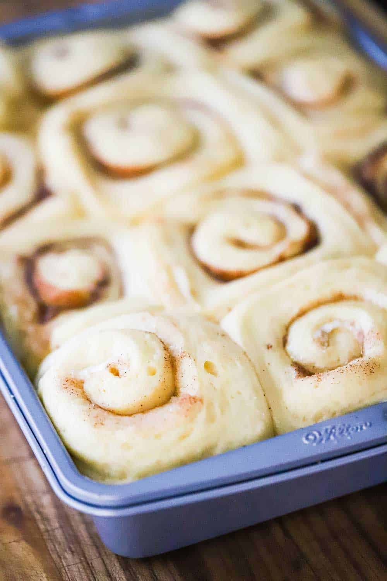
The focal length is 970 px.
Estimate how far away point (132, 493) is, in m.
0.297
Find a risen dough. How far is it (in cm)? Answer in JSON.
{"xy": [151, 396], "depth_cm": 32.6}
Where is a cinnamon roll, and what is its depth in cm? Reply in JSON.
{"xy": [152, 140], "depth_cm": 42.0}
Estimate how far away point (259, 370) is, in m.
0.341
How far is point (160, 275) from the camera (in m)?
0.373
